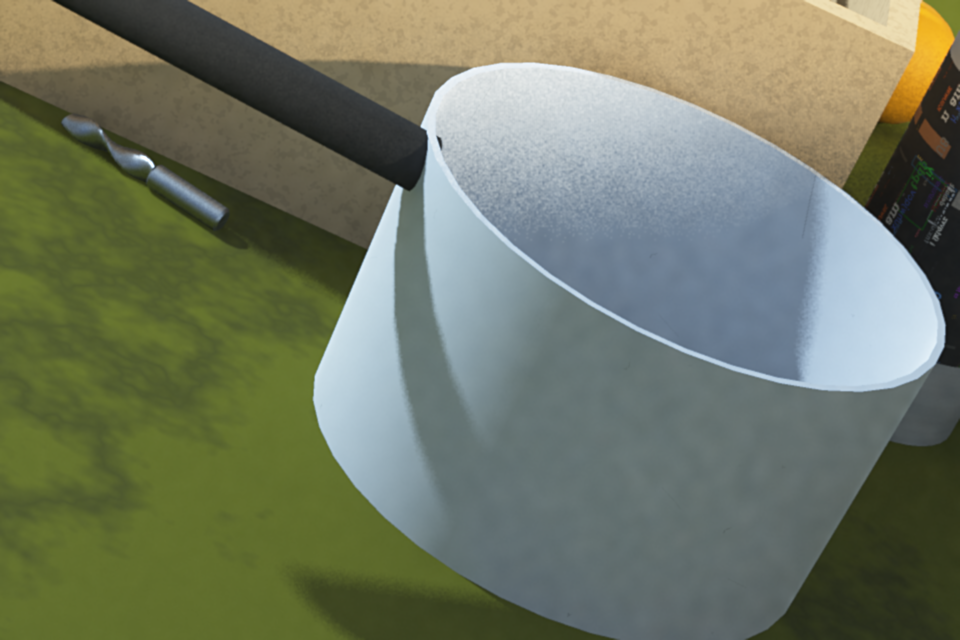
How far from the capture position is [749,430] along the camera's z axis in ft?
3.599

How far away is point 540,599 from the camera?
3.706 feet

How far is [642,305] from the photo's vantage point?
1.289m

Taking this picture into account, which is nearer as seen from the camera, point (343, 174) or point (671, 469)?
point (671, 469)

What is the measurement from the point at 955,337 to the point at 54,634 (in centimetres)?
45.9

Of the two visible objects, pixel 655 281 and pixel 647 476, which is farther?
pixel 655 281

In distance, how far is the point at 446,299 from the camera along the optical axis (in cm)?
111.4

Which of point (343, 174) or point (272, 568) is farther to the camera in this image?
point (343, 174)

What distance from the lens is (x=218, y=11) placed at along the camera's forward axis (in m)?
1.273

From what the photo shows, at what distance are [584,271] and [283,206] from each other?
0.401ft

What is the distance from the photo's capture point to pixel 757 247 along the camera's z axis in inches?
49.76

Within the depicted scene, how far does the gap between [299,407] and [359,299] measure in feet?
0.154

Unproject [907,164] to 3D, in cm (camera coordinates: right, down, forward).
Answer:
(17.0, -6.2, 131.8)

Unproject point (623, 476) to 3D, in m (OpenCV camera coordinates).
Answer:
(0.048, 0.052, 1.103)

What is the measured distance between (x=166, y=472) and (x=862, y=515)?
30.9cm

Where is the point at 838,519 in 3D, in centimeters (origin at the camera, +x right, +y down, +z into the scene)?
(12.7, 7.1, 117.3)

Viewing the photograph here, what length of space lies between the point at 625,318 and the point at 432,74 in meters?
0.122

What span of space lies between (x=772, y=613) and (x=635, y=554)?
82 millimetres

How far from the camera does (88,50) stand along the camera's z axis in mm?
1289

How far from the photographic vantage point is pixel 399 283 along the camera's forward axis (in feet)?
3.730

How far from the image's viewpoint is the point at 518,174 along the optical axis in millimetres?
1252
